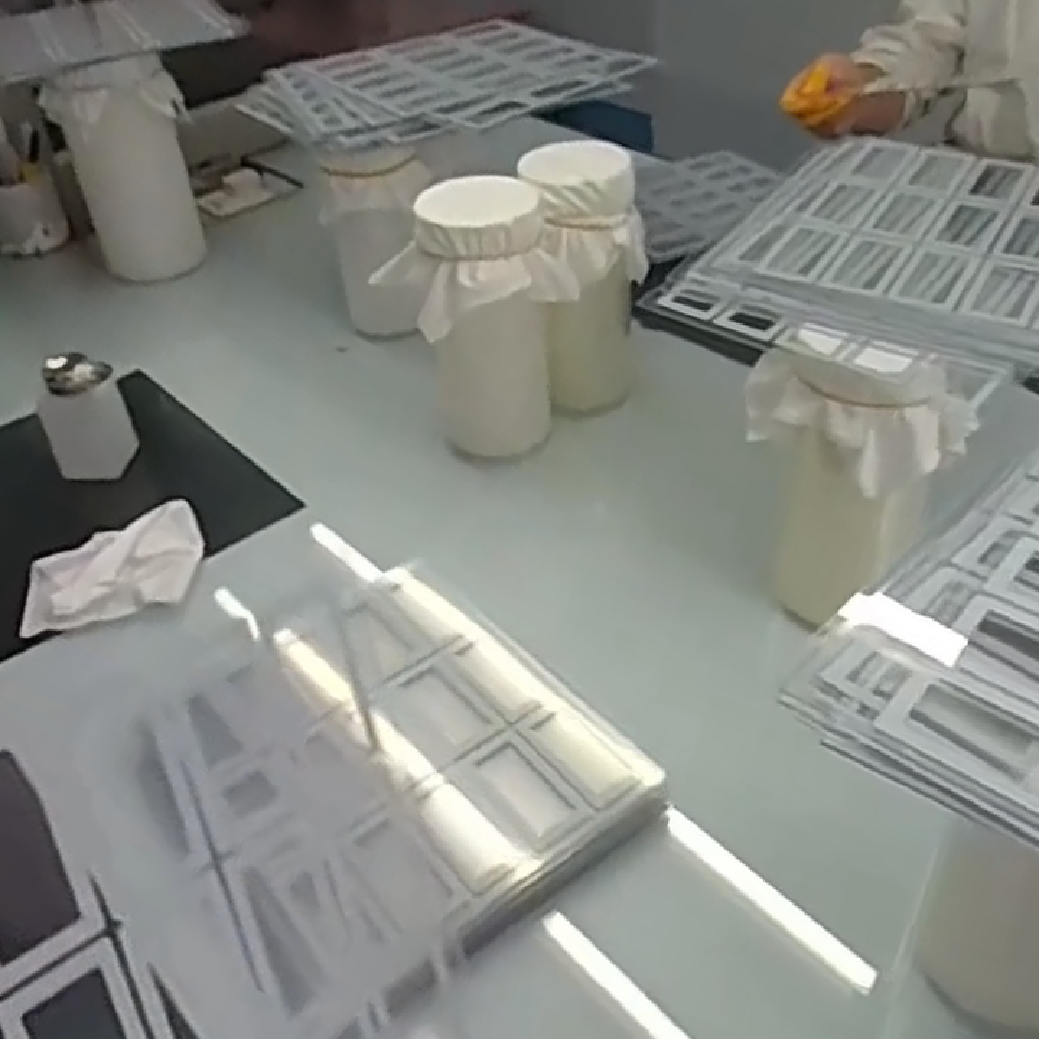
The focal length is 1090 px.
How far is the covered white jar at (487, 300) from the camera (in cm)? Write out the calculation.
Opposite edges: (476, 175), (476, 457)
Actual size ≈ 23.3 cm
Size in the image = 457 − 175 = 282 px
Distance = focal length × actual size ÷ size in the image = 1090 × 23.3 ÷ 282 = 90.1 cm
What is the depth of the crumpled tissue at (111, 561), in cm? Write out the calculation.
Opposite edges: (20, 623), (204, 540)
Actual size ≈ 15.9 cm
Size in the image = √((204 − 20)² + (623 − 540)²) = 202 px
Distance = focal length × actual size ÷ size in the image = 1090 × 15.9 ÷ 202 = 85.8 cm
